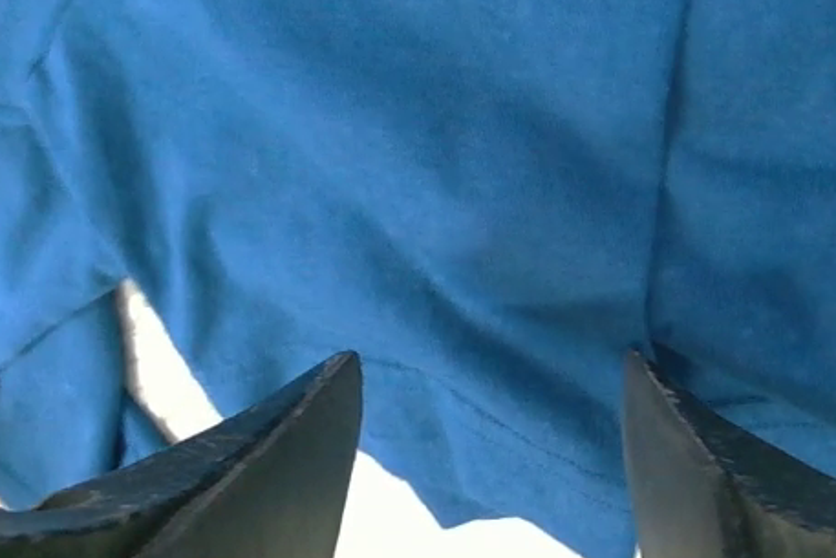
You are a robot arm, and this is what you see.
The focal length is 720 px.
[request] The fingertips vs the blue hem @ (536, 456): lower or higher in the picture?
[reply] higher
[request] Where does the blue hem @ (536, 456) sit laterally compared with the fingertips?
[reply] right by 1.1 cm
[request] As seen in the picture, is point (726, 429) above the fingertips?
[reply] no
